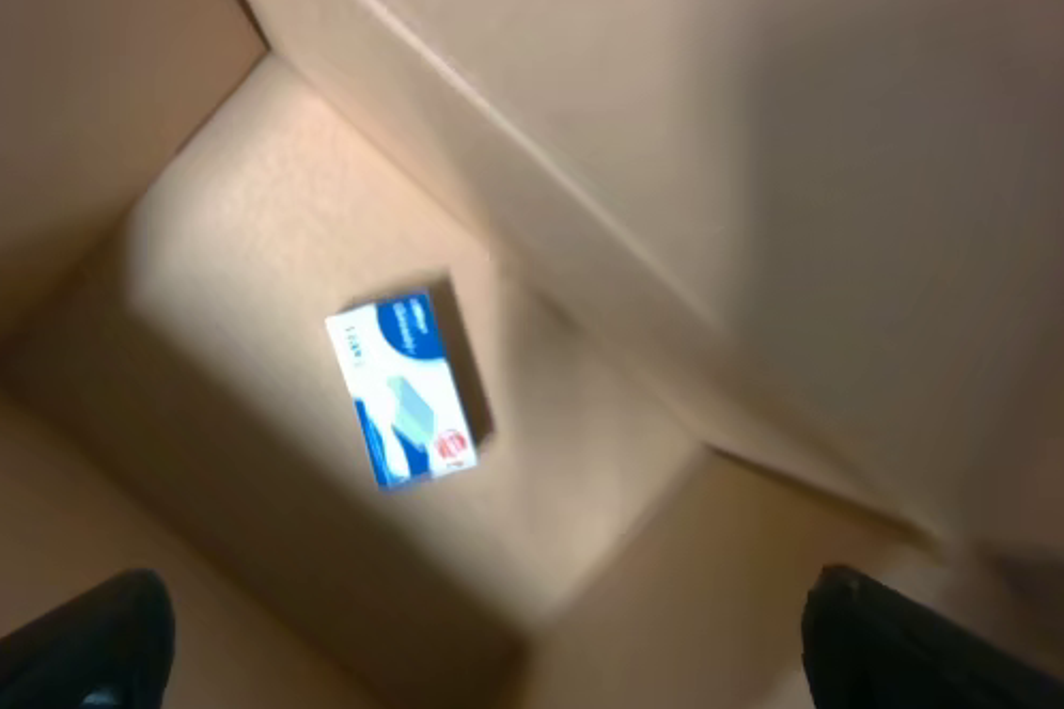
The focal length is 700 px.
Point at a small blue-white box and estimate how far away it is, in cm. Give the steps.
Position in the image: (387, 338)
Opposite edges: (375, 301), (429, 477)
Size in the image = √((429 − 375)² + (477 − 301)²) = 184 px
Real size ≈ 5.4 cm
Distance = focal length × real size ÷ size in the image = 700 × 5.4 ÷ 184 = 20.5 cm
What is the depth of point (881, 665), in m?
0.077
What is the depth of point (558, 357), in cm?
21.7
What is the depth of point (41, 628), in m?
0.073
